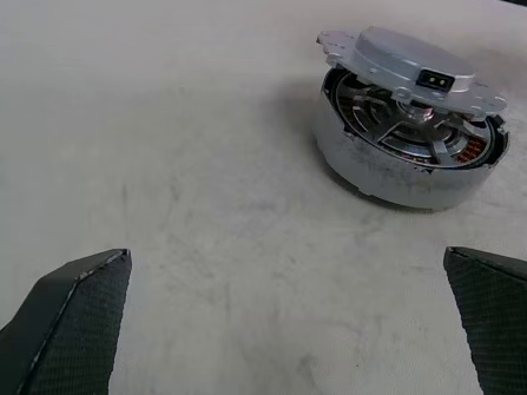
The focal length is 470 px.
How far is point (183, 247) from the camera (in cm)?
19.0
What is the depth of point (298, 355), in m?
0.166
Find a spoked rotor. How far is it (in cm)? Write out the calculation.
Position in the image: (375, 116)
Edge pixels: (335, 100), (483, 155)
Size in the image = sqrt((483 - 335)^2 + (155 - 100)^2) = 158 px
True size: about 7.3 cm
Depth = focal length * true size / size in the image = 470 * 7.3 / 158 = 21.7 cm
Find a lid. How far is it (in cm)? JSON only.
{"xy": [414, 65], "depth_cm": 20.2}
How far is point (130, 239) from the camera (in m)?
0.188
